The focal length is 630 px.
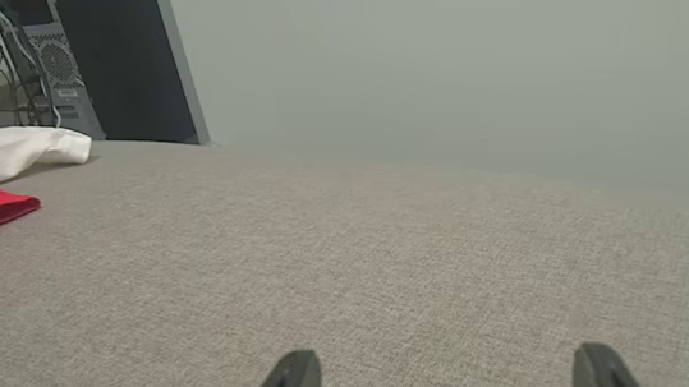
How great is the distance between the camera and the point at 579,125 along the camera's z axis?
64.0 cm

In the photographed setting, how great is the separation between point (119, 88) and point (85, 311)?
1.48 meters

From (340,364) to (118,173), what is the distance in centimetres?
31.5

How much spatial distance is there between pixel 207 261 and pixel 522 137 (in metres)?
0.46

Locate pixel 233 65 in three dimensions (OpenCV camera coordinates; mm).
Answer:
(-140, -160, 888)

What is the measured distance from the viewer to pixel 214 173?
0.46 metres

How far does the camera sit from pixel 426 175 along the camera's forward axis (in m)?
0.40

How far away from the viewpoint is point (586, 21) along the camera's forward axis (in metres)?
0.60

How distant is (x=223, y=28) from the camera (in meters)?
0.87

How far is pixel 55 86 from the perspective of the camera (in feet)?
4.88

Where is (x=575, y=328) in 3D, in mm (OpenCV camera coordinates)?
(82, 47, 213)

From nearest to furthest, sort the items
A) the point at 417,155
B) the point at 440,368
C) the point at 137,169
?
1. the point at 440,368
2. the point at 137,169
3. the point at 417,155

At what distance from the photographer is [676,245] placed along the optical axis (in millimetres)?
264

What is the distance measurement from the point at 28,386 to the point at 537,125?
0.55m

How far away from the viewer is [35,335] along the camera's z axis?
0.27 metres

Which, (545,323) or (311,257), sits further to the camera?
(311,257)

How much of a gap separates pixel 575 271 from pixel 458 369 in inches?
3.18

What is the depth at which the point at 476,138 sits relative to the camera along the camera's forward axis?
715 millimetres

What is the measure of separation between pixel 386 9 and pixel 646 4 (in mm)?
271

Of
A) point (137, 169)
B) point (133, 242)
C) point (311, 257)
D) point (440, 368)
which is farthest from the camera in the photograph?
point (137, 169)

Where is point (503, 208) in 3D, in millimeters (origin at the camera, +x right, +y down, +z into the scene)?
(83, 7, 328)

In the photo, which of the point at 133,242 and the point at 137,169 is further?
the point at 137,169
